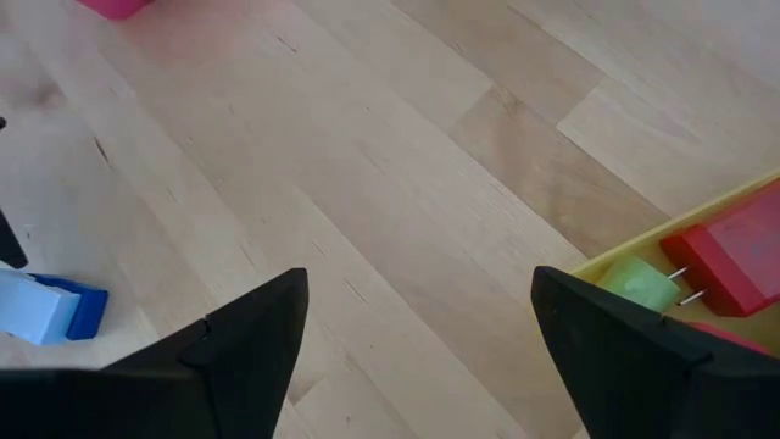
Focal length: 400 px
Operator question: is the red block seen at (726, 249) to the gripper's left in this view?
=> Nope
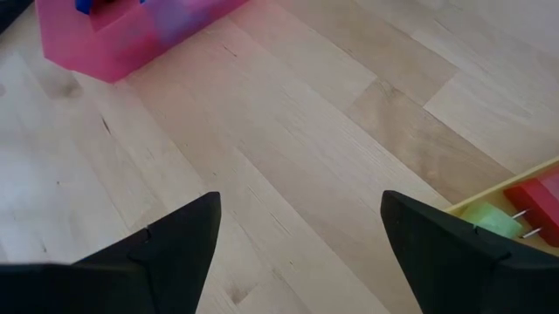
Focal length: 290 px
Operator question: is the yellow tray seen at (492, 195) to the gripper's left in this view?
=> Nope
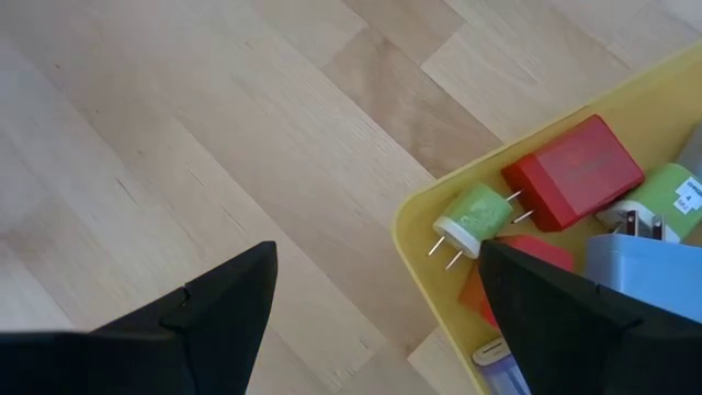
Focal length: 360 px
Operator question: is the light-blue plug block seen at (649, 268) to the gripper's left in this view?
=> Nope
